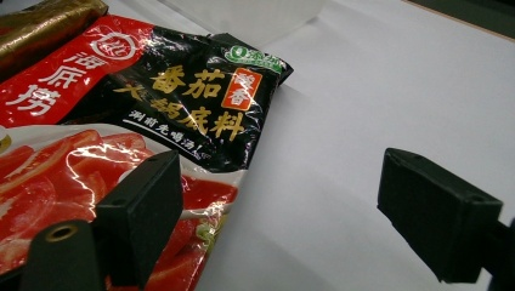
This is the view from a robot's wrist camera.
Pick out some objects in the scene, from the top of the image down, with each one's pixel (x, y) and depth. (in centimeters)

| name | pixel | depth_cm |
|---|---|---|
| shiny gold packet | [27, 36] | 15.5 |
| red and black food packet | [124, 92] | 14.6 |

